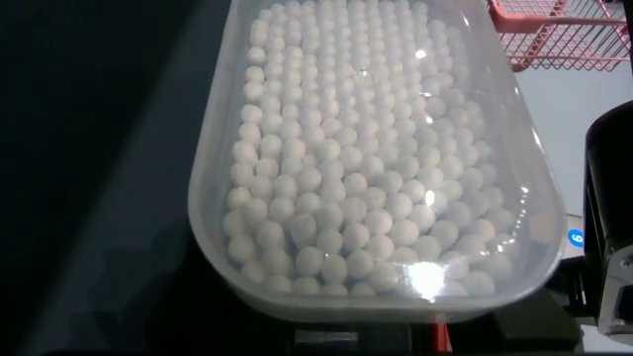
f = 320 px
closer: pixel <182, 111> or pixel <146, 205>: Pixel <146, 205>
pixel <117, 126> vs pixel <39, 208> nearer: Pixel <39, 208>
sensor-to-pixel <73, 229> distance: 139 mm
